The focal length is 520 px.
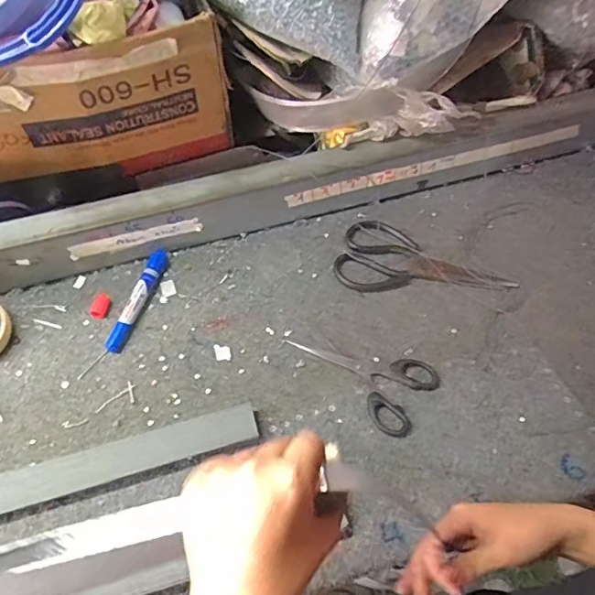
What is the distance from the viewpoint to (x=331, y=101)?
620 mm

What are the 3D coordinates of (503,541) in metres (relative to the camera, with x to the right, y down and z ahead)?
(0.168, 0.198, 0.426)

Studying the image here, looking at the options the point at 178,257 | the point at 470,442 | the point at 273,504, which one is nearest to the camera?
the point at 273,504

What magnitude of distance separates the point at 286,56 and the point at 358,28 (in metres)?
0.086

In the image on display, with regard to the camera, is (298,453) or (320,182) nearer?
(298,453)

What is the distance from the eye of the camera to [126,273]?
662 millimetres

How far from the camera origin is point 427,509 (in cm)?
52.0

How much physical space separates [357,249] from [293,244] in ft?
0.275

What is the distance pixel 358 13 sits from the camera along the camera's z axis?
0.566m

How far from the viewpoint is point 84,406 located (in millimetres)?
573

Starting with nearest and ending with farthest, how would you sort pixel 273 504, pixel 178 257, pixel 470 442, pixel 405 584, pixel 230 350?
1. pixel 273 504
2. pixel 405 584
3. pixel 470 442
4. pixel 230 350
5. pixel 178 257

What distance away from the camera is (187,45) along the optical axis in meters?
0.535

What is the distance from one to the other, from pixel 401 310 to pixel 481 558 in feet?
0.946

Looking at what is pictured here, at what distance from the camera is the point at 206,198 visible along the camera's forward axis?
623 millimetres

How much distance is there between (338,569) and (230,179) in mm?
434

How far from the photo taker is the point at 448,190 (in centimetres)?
73.4

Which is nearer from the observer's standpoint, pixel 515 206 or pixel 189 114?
pixel 189 114

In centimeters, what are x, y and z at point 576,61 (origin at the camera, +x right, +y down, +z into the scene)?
(37.7, -31.9, 70.9)

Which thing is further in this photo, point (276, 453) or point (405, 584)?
point (405, 584)

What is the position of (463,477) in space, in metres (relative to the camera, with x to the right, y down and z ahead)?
(0.169, 0.183, 0.534)

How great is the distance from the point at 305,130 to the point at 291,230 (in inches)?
5.07

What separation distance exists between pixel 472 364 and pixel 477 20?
1.230 feet

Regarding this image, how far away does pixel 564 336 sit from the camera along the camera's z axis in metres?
0.618
